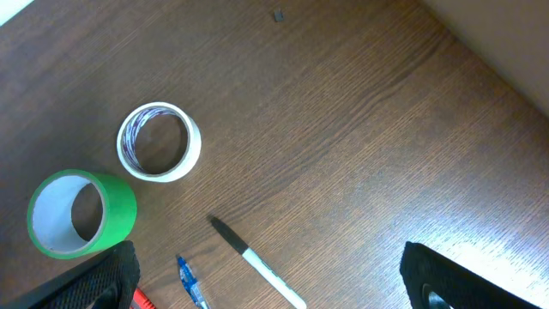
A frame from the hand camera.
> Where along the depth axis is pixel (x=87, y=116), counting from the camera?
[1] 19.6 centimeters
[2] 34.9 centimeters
2
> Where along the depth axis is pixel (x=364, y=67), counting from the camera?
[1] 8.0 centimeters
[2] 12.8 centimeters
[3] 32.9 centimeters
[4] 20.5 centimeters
3
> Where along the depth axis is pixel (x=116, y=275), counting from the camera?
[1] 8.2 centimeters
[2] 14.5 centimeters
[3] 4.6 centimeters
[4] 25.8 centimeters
1
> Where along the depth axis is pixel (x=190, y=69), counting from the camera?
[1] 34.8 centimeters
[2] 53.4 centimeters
1
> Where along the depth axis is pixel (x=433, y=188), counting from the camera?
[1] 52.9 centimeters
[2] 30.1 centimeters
2
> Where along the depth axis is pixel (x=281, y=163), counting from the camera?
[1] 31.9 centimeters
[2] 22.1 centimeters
1
